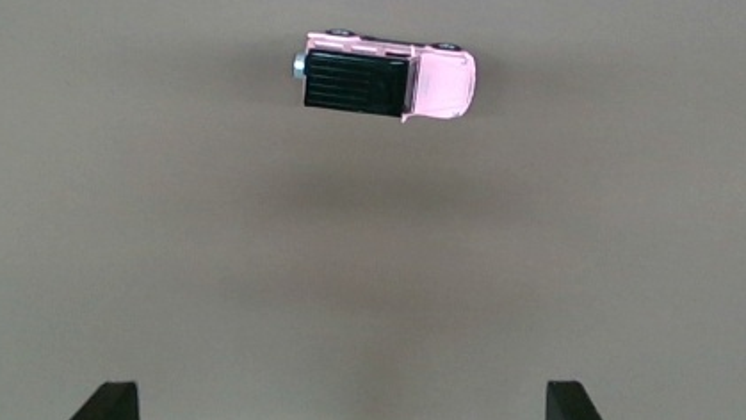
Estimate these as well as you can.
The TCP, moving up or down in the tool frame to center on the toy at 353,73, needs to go 0.077 m up.
